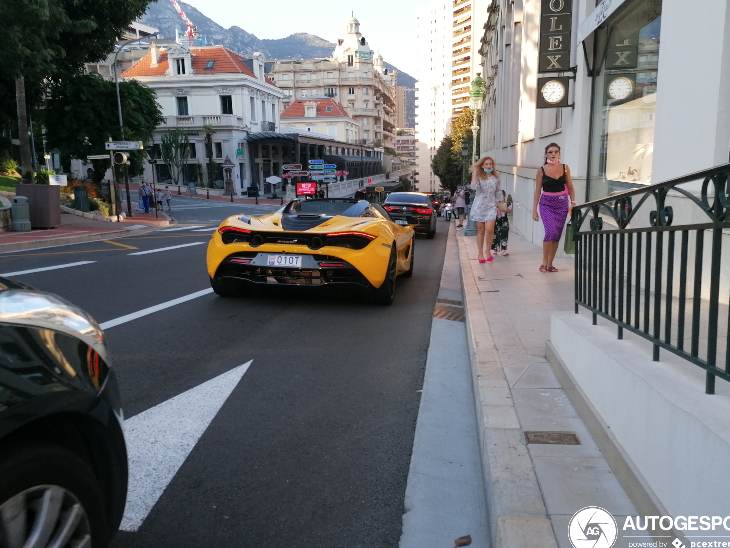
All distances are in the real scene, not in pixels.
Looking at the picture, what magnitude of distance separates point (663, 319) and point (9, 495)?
284cm

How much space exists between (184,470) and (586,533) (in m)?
1.94

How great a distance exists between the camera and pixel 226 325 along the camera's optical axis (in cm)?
625

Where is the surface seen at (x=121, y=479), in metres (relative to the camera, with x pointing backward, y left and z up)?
(-2.16, 0.84, -0.71)

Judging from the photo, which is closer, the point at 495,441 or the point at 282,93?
the point at 495,441

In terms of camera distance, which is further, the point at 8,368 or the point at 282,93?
the point at 282,93

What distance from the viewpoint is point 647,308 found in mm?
2933

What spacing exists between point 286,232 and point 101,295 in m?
2.68

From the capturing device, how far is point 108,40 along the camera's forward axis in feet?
86.9

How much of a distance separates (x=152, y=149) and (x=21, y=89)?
14.4 meters

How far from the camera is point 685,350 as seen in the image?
8.33 feet

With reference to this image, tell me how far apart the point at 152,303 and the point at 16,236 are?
39.8ft

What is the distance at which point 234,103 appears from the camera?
61.9 meters

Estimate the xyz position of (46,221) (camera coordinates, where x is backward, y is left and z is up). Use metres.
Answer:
(-19.56, 10.02, 1.66)

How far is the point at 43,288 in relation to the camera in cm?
799

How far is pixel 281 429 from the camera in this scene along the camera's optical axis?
12.3 ft

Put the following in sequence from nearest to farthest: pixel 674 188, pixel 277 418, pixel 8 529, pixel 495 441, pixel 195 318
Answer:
pixel 8 529 < pixel 674 188 < pixel 495 441 < pixel 277 418 < pixel 195 318

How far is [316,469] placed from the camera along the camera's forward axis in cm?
325

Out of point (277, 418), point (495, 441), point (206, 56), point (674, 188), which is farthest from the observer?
point (206, 56)

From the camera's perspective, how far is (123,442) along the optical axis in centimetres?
221

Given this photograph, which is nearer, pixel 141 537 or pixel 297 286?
pixel 141 537

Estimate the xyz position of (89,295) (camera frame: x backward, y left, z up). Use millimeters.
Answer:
(-7623, 3372, -268)

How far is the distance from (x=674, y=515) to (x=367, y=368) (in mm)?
3067
